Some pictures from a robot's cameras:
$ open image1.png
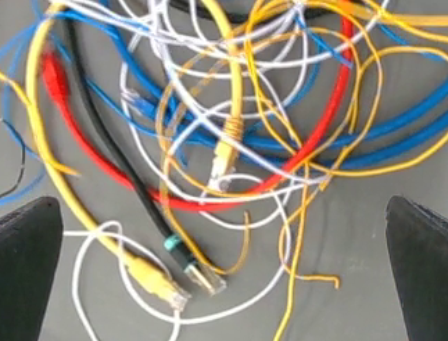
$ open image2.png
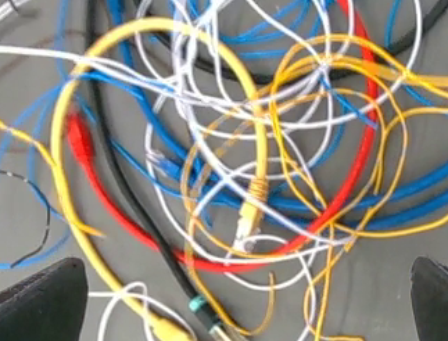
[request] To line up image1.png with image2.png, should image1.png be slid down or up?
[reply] down
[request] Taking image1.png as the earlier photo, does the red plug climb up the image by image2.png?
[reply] no
